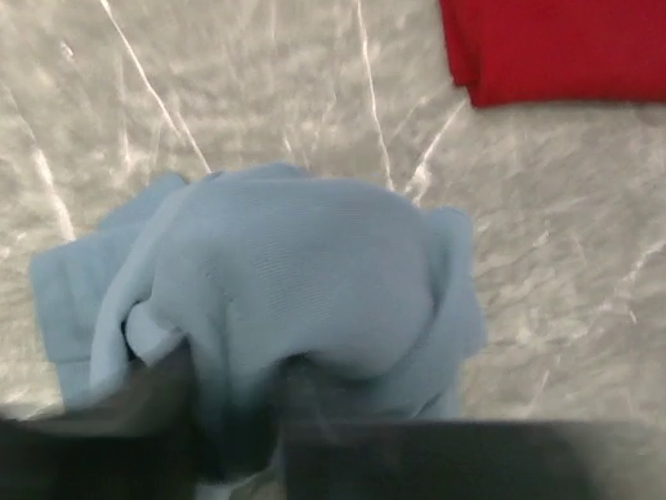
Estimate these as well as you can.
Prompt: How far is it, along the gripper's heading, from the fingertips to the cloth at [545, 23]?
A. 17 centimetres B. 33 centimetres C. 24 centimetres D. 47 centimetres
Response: B

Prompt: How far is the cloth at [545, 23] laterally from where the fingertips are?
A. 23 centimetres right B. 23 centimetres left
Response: A

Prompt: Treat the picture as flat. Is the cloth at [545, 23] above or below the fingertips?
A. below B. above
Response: B

